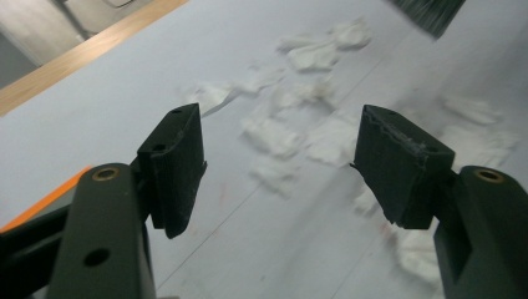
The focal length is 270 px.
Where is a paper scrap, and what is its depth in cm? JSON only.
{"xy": [272, 137], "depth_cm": 24.3}
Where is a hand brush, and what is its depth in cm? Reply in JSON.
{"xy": [431, 14], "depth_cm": 19.0}
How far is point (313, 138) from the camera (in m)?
0.241
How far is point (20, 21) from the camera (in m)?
1.358
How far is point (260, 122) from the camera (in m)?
0.253
